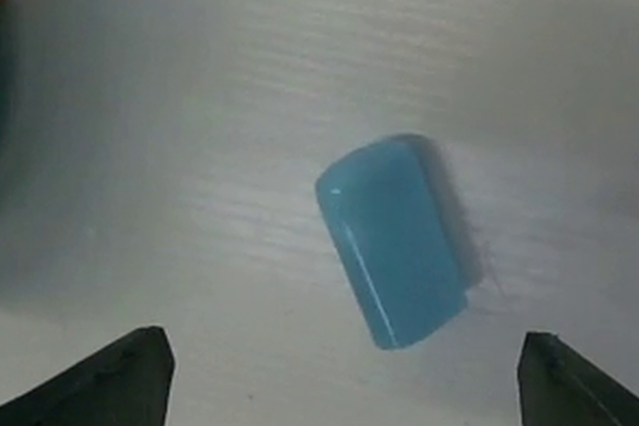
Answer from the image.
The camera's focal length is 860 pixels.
Query: will need to grip the blue cap near column 394, row 242, how wide is it
In cm, please. Leave out the unit.
Result: 2.2
Query: how big is the blue cap near column 394, row 242 lengthwise
In cm, please. Leave out the unit.
Result: 4.1
Query: What's the depth to the blue cap near column 394, row 242, in cm? Leave out the unit.
Result: 17.4
